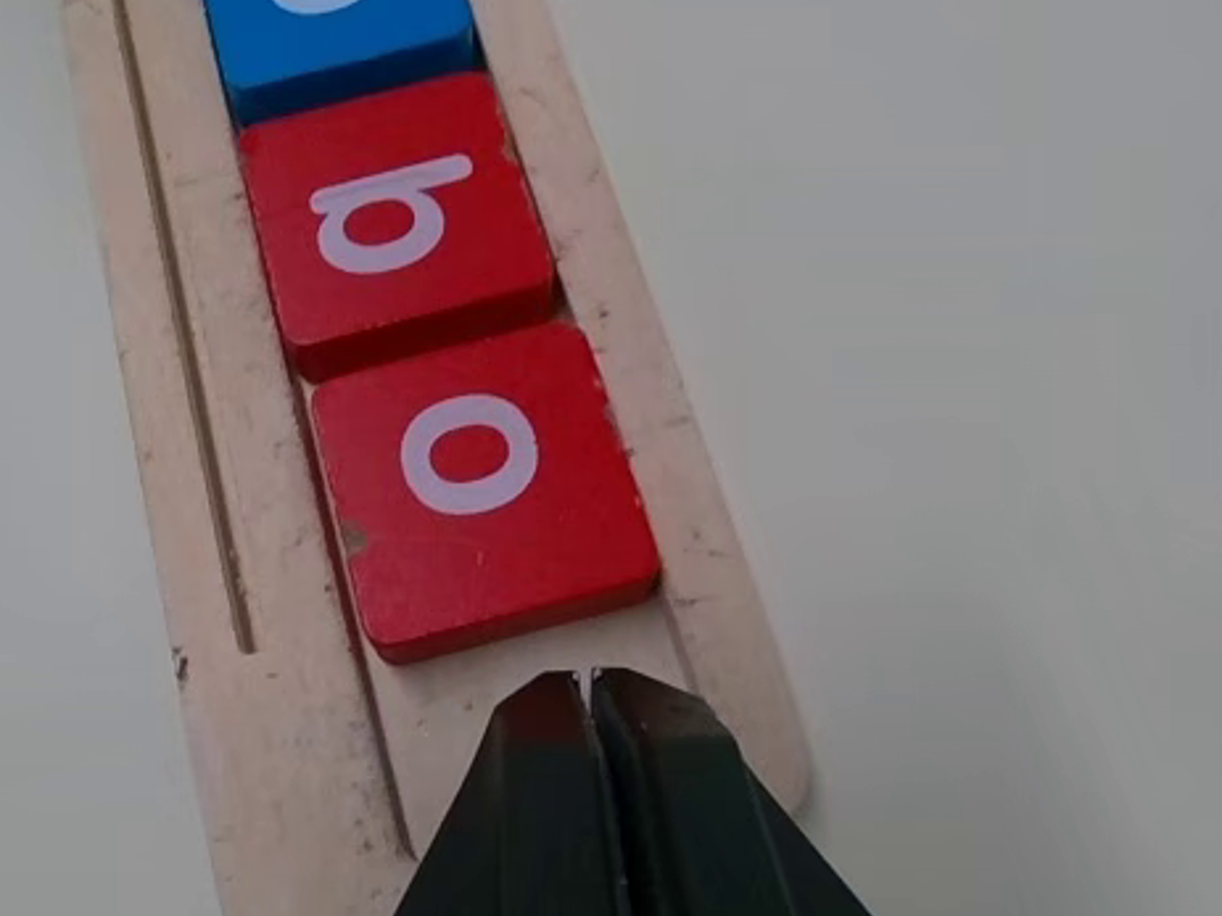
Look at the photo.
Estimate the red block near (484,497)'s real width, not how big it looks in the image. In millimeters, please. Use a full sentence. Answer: From the image, the width of the red block near (484,497) is estimated at 34mm.
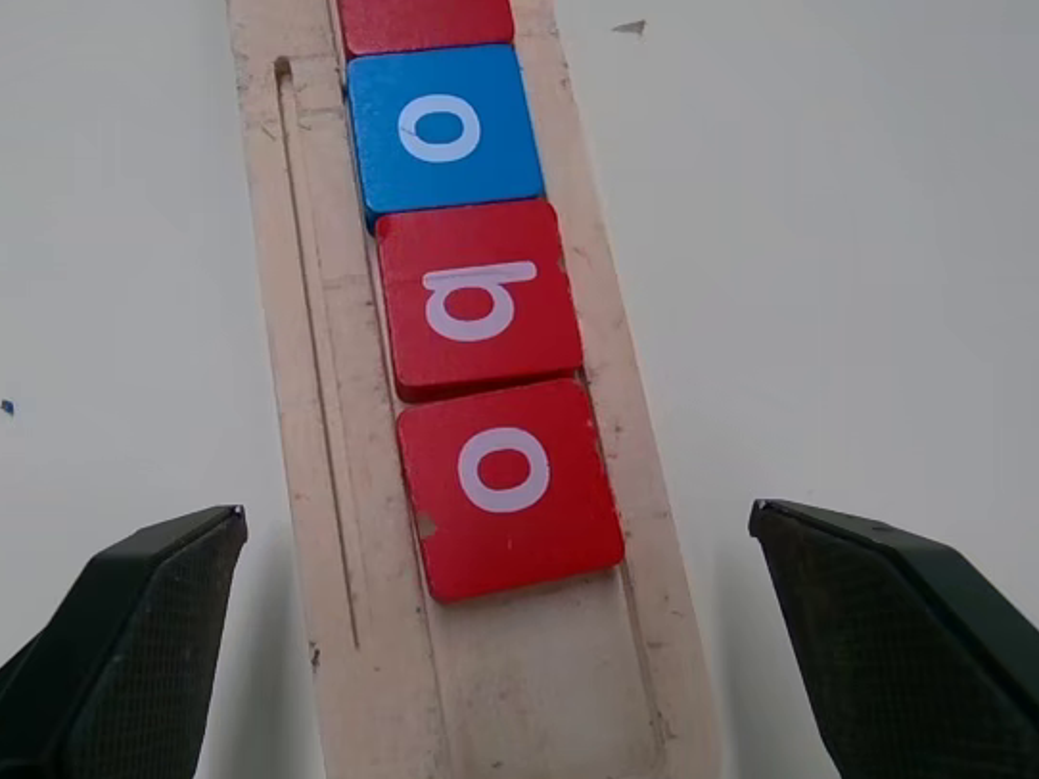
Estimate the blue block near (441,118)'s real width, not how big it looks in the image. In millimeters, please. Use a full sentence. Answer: From the image, the width of the blue block near (441,118) is estimated at 29mm.
